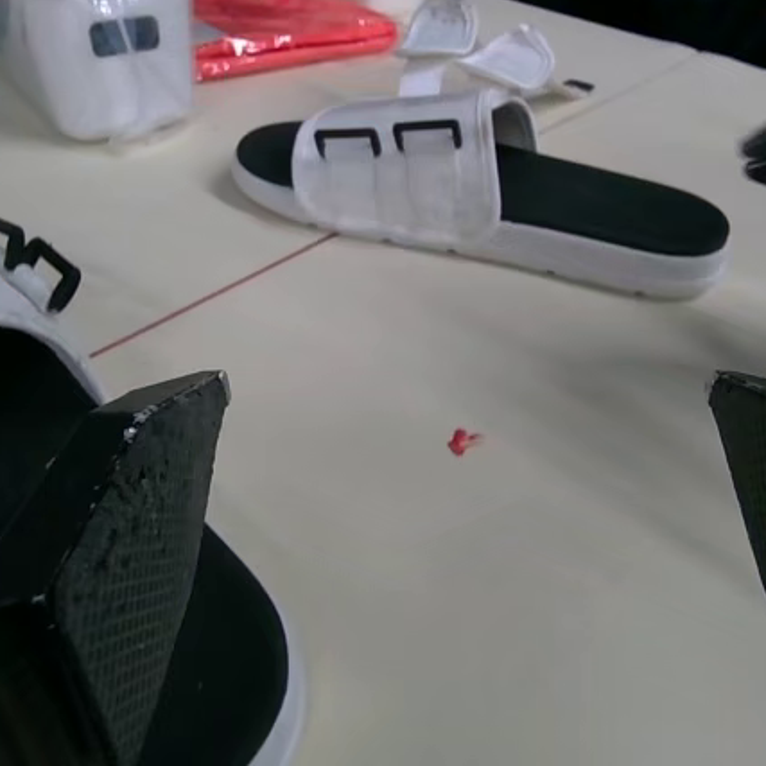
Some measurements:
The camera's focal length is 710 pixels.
Q: From this photo, how wide is the wide white strap at pixel column 386, row 169? Give it in centimetres.
A: I'd estimate 7 centimetres.
Q: depth from camera for the black footbed at pixel column 641, row 205
Give it in centimetres.
A: Close to 36 centimetres.
Q: What length does the wide white strap at pixel column 386, row 169 have? Give it in centimetres.
A: close to 10 centimetres
Q: How far apart are the black footbed at pixel column 641, row 205 and the black buckle at pixel column 422, row 124 in real space, point to point? Give it in centimetres.
A: The distance is about 12 centimetres.
